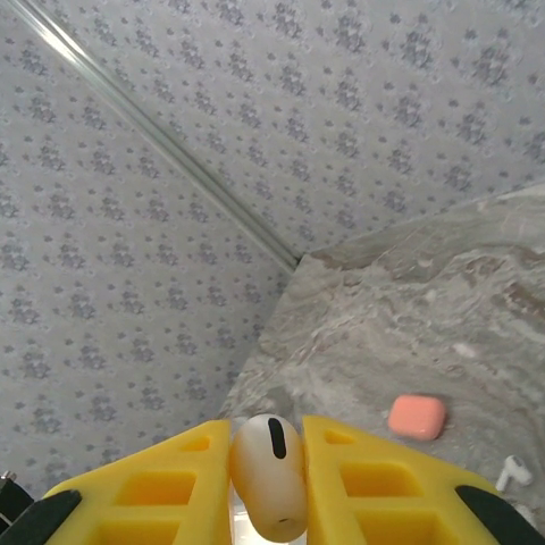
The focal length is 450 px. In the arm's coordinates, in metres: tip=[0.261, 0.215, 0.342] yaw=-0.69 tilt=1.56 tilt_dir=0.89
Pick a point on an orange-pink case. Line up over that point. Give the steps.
Orange-pink case: pixel (417, 417)
Where the gripper would land: (267, 440)
Offset right in the image ≈ -0.065 m, ignoring height (the point only appears right of the landing spot because of the viewpoint)
Offset up in the image ≈ 0.270 m
Image right, in the arm's axes = (cos(yaw), sin(yaw)) = (cos(-0.69), sin(-0.69)) = (0.771, -0.637)
Image up, in the arm's axes = (-sin(yaw), cos(yaw)) = (0.637, 0.771)
Move = offset right · image right + offset up · image up = -0.065 · (0.771, -0.637) + 0.270 · (0.637, 0.771) = (0.122, 0.250) m
New position = tip + move = (0.261, 0.215) + (0.122, 0.250) = (0.383, 0.465) m
Length of the move = √(0.122² + 0.250²) = 0.278 m
Already lined up (within 0.02 m)? 0.278 ≥ 0.02, so no
